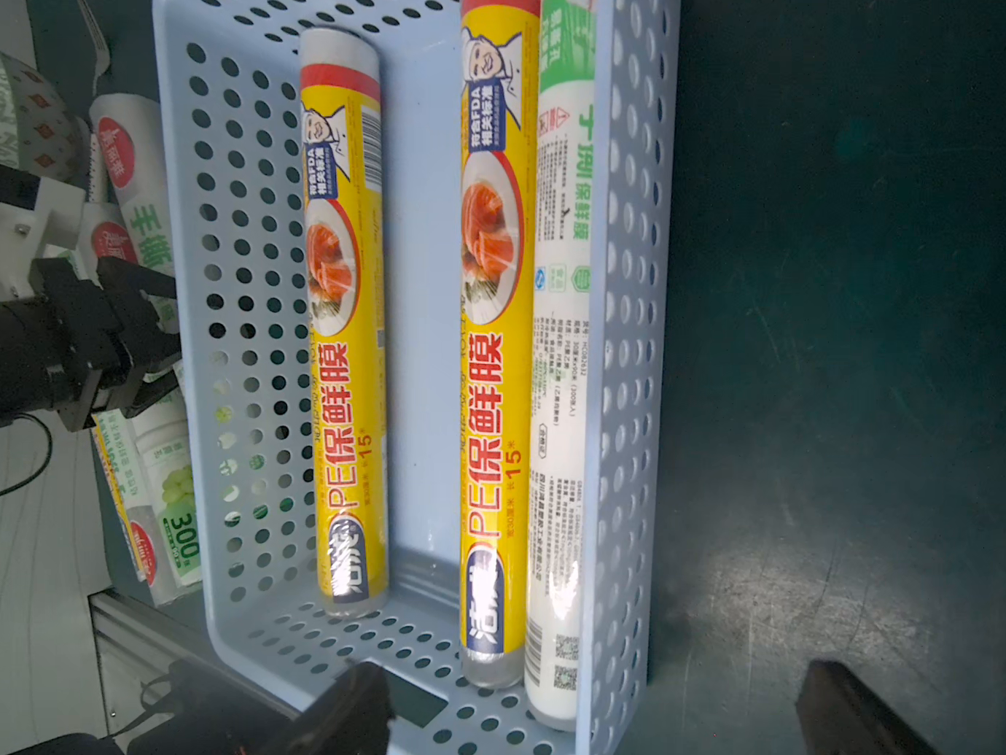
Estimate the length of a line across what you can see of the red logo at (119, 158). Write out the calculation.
Real span ≈ 4.9 cm
Edge pixels: (110, 118), (126, 185)
Span in pixels = √((126 − 110)² + (185 − 118)²) = 69 px
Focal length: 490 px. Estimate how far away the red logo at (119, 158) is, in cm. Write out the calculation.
Distance = focal length × real span / span in pixels = 490 × 4.9 / 69 = 34.8 cm
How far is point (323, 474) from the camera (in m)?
0.287
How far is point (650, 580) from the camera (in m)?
0.236
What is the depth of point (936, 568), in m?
0.185
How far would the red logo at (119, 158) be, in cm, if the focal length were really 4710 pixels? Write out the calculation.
Distance = focal length × real span / span in pixels = 4710 × 4.9 / 69 = 334.5 cm
